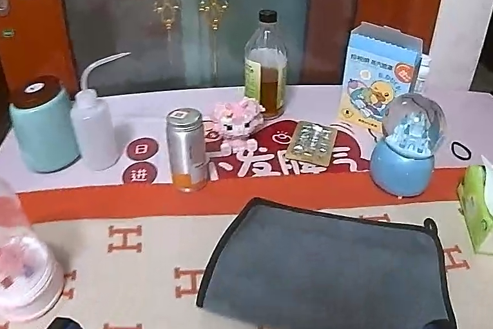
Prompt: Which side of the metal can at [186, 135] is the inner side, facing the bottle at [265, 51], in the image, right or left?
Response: right

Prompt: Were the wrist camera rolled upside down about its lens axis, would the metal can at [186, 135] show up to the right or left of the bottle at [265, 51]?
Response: right

